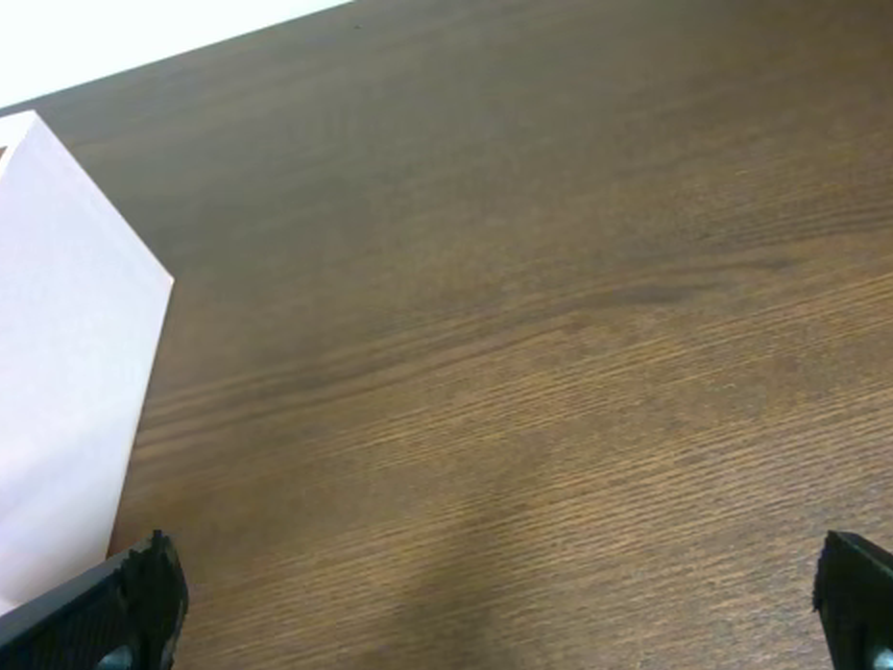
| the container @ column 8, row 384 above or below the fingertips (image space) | above |
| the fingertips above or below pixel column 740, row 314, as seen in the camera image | below |
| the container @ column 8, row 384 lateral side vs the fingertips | left |
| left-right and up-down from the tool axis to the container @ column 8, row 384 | left 16.5 cm; down 3.0 cm |
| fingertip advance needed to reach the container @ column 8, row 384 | 11.5 cm |
